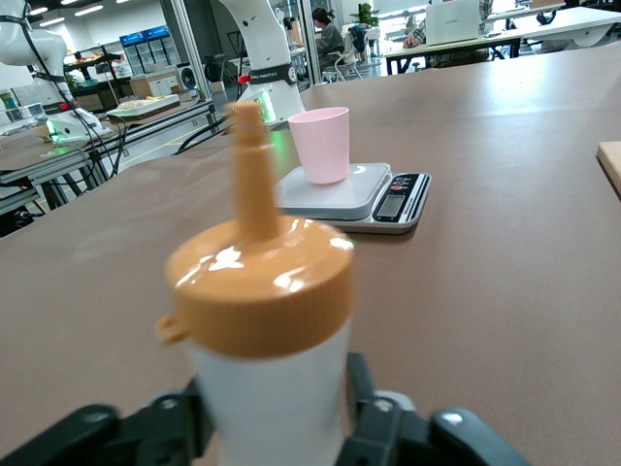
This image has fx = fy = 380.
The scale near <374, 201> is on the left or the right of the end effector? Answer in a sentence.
Measured against the claw, the scale near <374, 201> lies right.
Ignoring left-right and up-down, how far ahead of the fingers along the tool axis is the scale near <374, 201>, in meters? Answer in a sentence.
The remaining forward travel before the fingers are even with the scale near <374, 201> is 0.287 m.
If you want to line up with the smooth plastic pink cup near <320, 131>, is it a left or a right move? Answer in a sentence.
For alignment with the smooth plastic pink cup near <320, 131>, the direction of travel is right.
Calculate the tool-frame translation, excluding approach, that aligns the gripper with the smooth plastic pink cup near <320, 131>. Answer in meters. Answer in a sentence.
To center the smooth plastic pink cup near <320, 131> on the tool axis, the gripper moves 0.023 m to the right and 0.147 m up.
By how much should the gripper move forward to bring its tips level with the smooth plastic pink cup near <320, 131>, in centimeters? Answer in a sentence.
The forward offset of the smooth plastic pink cup near <320, 131> from the gripper's fingertips along the tool axis is 29.3 cm.
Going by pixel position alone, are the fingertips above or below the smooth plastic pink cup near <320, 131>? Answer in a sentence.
In the photo, the fingertips are below the smooth plastic pink cup near <320, 131>.
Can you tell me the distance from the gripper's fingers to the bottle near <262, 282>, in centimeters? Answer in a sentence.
The bottle near <262, 282> sits 8.7 cm from the gripper's fingertips.
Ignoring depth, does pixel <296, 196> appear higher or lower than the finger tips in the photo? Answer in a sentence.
In the photo, pixel <296, 196> appears higher than the finger tips.
